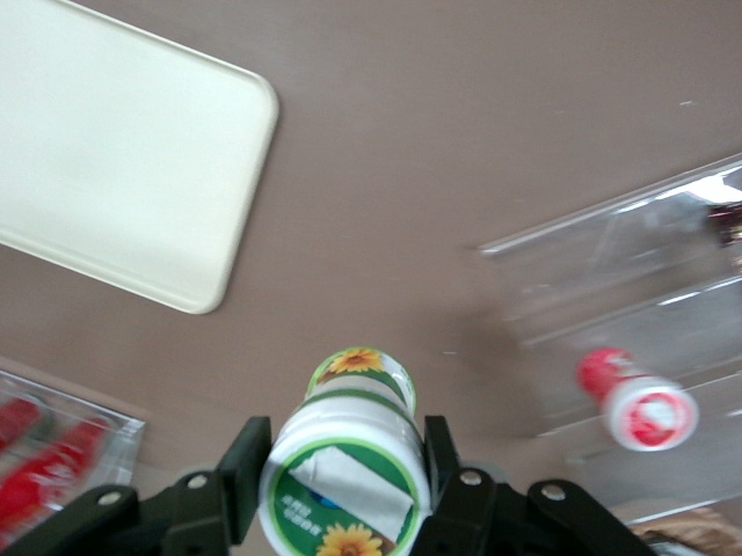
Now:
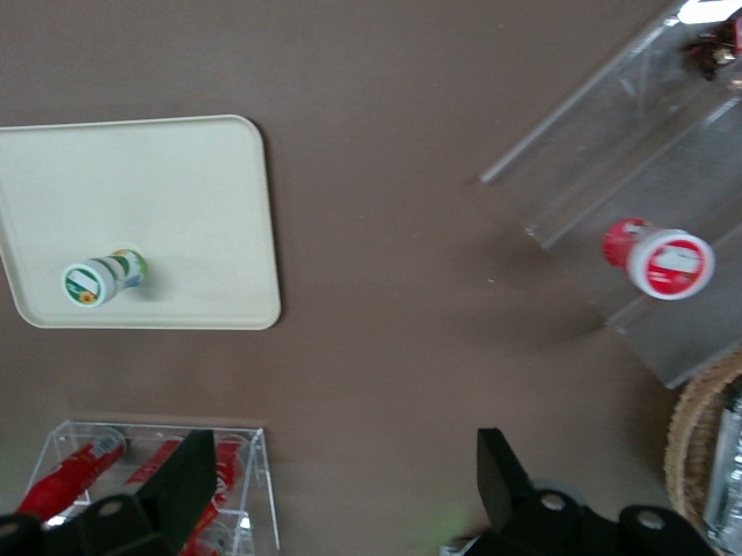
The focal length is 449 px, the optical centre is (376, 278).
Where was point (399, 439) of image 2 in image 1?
hidden
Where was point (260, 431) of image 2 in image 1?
[139, 423]
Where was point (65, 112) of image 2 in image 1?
out of view
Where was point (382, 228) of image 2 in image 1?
[363, 258]
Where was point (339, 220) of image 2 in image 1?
[322, 231]
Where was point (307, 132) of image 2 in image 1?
[327, 127]
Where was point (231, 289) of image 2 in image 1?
[172, 256]
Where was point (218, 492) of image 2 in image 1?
[56, 484]
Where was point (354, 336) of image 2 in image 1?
[287, 357]
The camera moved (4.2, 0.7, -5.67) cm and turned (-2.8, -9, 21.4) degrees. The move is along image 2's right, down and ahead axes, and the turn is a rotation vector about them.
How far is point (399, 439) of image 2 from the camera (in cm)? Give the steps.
In image 1: hidden, so can't triangulate
Estimated depth ≈ 62.3 cm
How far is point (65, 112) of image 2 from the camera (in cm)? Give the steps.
In image 1: out of view, so can't triangulate
Estimated depth ≈ 53.9 cm
